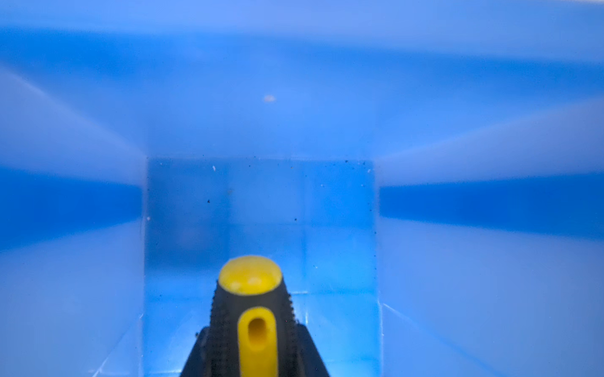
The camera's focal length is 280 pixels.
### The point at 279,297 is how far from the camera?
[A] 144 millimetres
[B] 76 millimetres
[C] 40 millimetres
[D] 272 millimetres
[B]

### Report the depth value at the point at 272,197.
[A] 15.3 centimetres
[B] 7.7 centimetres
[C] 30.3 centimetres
[A]

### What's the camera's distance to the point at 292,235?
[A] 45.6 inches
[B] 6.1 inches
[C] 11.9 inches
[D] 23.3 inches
[B]

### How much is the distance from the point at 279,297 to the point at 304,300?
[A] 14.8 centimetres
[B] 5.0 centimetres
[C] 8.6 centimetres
[C]

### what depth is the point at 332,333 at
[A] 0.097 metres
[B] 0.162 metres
[B]

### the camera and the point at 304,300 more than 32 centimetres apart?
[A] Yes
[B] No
[B]

